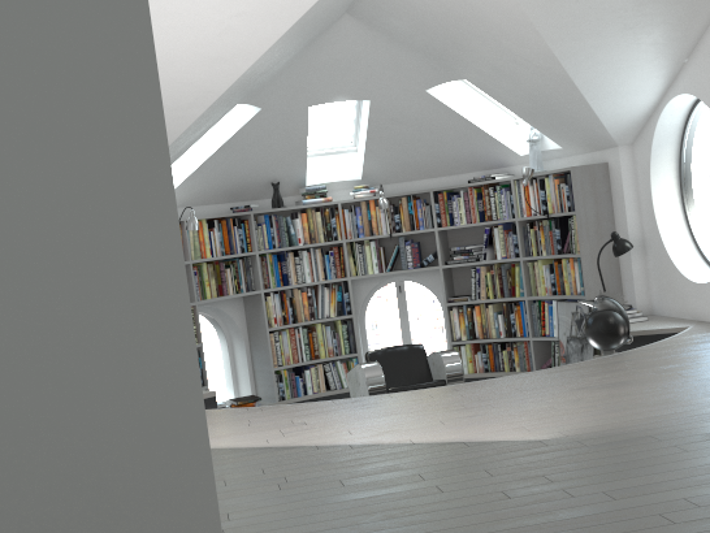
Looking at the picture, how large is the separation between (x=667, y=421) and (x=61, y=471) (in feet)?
9.98

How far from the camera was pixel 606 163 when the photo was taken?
10151 mm

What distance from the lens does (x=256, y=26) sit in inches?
287

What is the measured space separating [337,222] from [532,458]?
6.91 m

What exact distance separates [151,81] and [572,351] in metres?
7.57

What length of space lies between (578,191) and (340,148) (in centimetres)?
272

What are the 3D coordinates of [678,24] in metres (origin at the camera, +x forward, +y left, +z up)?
(8.17, -2.29, 1.71)

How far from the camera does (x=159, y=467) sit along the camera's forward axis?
3.27m

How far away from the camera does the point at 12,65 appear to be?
320 cm

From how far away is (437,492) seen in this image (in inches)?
177

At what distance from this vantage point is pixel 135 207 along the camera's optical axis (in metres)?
3.25

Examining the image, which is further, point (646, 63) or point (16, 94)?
point (646, 63)

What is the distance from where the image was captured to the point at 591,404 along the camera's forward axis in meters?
5.95

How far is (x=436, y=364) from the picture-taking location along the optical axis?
9.61 metres

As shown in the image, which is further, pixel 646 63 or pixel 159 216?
pixel 646 63

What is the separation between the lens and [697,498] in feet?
12.8

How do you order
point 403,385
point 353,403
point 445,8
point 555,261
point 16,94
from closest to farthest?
point 16,94, point 353,403, point 445,8, point 403,385, point 555,261

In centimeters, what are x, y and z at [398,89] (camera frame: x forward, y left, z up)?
(1056, -40, 162)

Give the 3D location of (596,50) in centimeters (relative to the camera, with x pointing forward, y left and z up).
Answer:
(830, -173, 155)

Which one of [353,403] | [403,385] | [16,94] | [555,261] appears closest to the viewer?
[16,94]

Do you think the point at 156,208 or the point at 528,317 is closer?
the point at 156,208

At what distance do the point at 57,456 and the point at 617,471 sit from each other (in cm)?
223

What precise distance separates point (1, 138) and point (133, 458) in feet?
3.15
